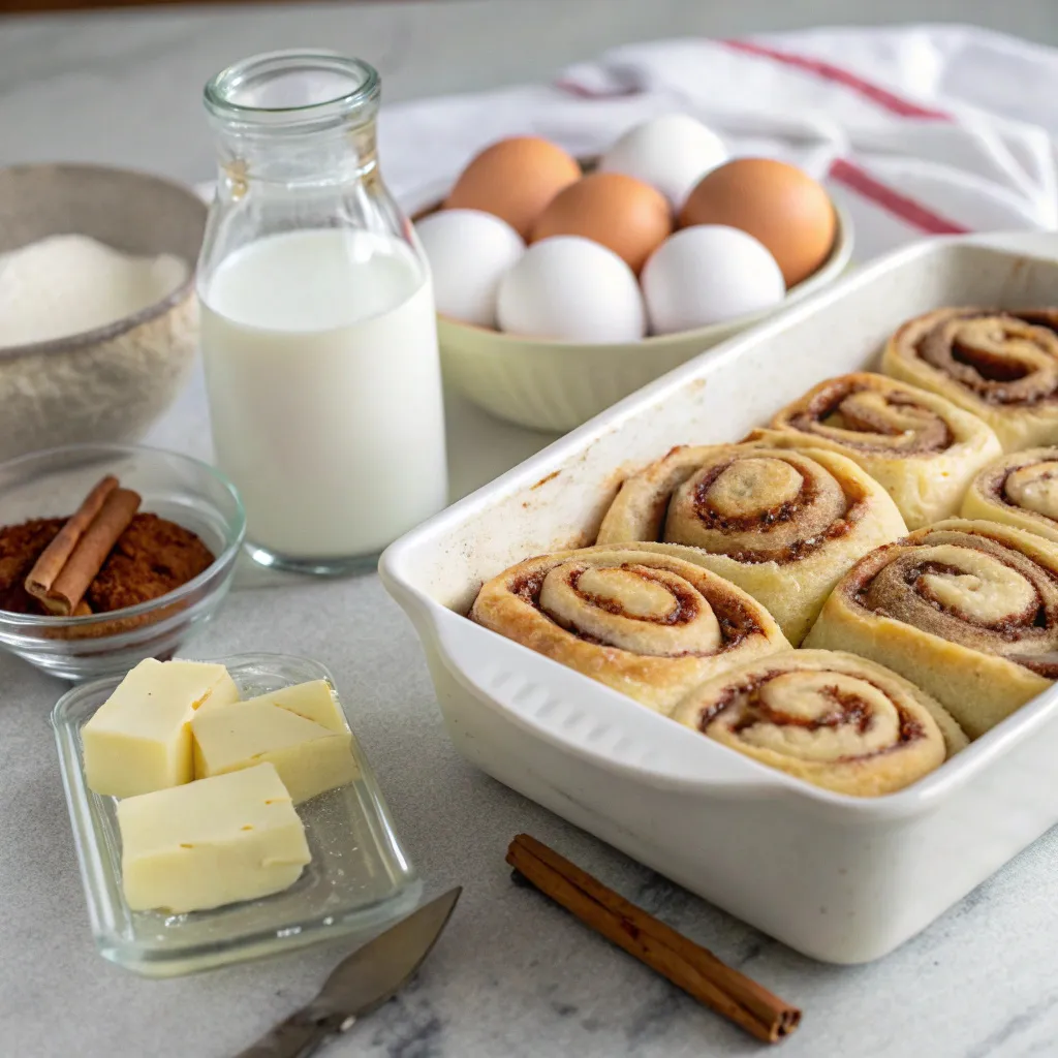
depth at the glass milk bottle seen at 316,317 = 71.9 cm.
required jaw opening for the cinnamon stick seen at 653,941 = 1.1 cm.
real length of the glass milk bottle seen at 316,317 = 16.8 cm.
the cinnamon roll seen at 628,620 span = 8.8 cm.
the glass butter dish seen at 249,927 aperture needed = 9.4 cm.
the glass milk bottle seen at 316,317 grasp width = 7.5 cm.
